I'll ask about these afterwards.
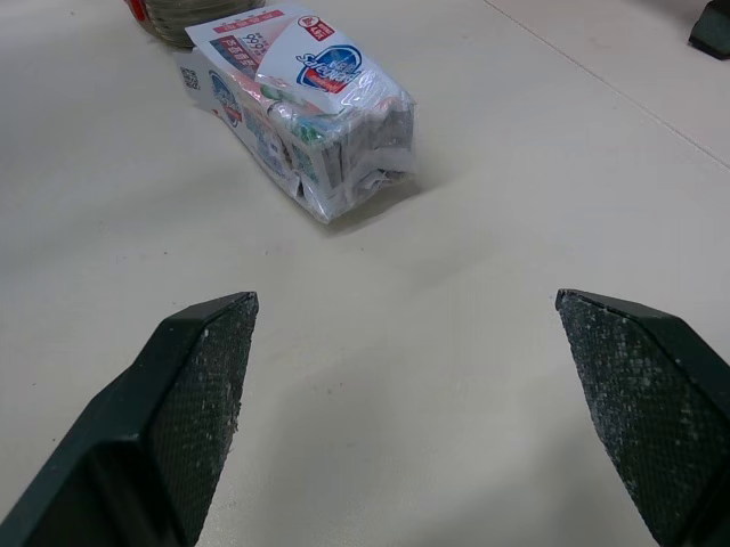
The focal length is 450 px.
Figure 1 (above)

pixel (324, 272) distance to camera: 16.2 cm
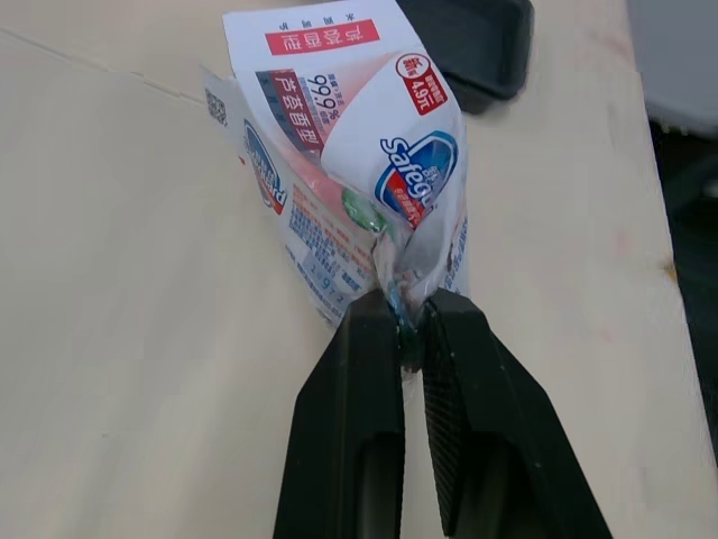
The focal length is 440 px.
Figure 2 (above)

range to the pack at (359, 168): 10.4 cm
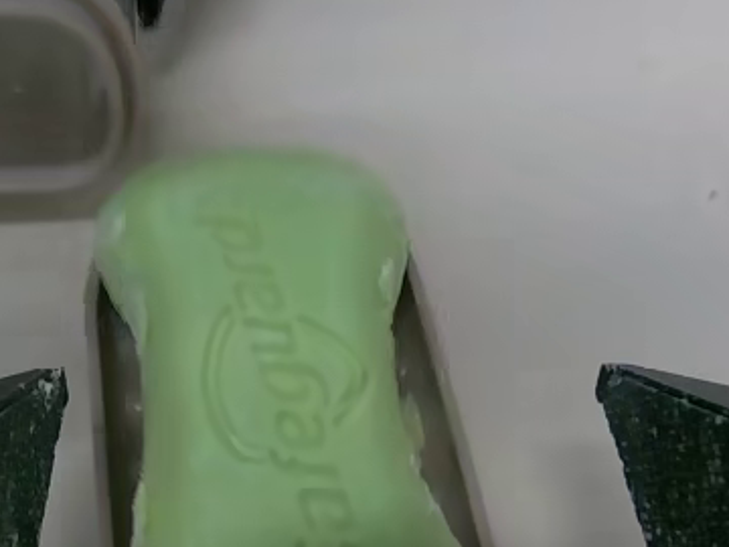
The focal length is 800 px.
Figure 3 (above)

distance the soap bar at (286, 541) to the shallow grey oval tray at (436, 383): 4.3 cm
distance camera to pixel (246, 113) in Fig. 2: 11.3 cm
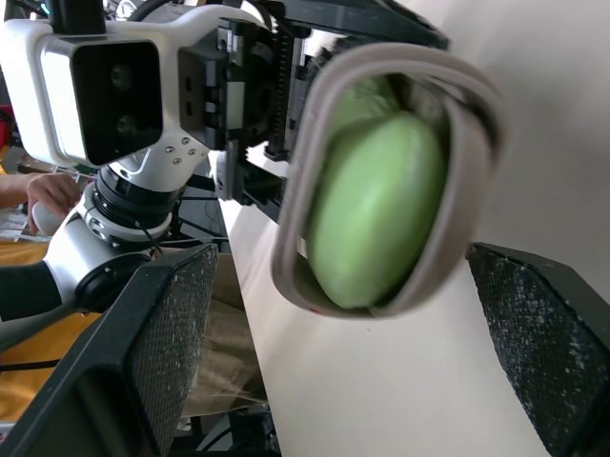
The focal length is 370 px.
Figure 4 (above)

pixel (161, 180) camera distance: 25.9 cm
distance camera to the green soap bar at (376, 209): 7.2 cm
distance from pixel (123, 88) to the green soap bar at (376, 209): 10.8 cm
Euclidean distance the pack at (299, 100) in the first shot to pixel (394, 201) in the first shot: 5.3 cm
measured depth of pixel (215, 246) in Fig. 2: 13.9 cm
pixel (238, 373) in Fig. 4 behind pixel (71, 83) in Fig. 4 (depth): 68.0 cm
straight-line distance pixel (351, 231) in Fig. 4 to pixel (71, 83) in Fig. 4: 10.0 cm
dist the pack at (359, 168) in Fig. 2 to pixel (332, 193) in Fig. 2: 0.9 cm
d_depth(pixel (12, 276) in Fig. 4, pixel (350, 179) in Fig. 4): 19.9 cm
